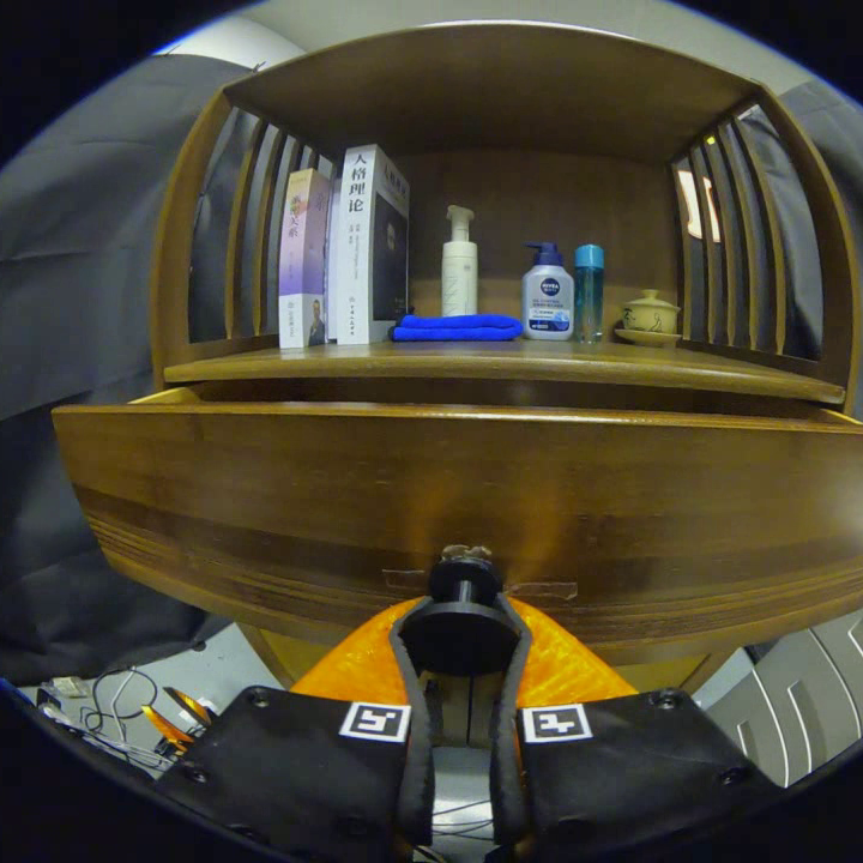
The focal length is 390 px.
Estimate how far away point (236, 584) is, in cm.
15.0
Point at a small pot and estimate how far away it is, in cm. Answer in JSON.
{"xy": [646, 313], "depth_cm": 42.2}
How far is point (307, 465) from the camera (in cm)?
12.6
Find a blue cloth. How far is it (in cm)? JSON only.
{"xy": [465, 327], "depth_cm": 39.2}
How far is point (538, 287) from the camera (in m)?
0.41
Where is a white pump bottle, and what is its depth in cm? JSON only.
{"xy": [459, 253], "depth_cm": 41.4}
